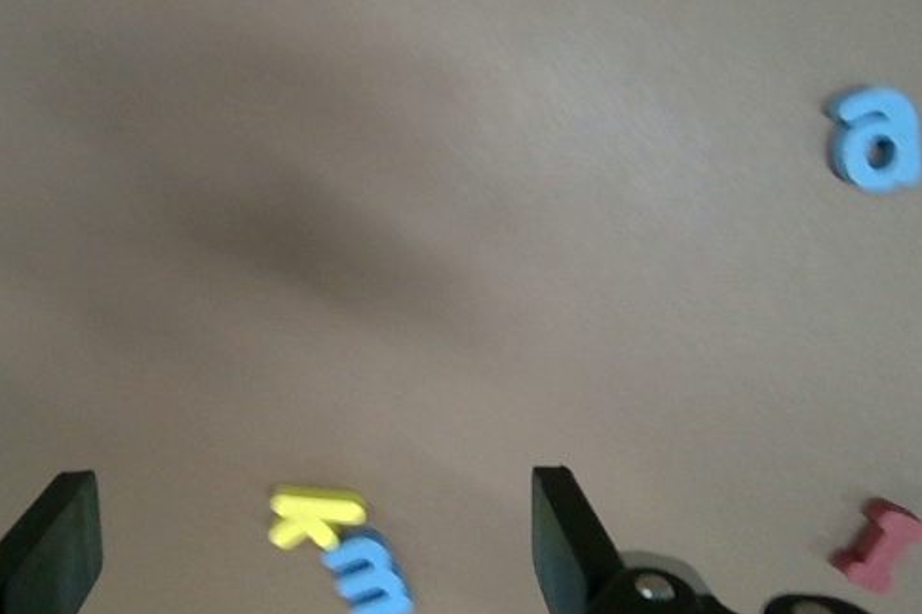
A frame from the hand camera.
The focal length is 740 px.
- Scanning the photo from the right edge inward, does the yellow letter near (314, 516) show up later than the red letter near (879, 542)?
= yes
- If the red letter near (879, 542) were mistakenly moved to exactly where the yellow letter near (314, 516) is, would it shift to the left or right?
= left
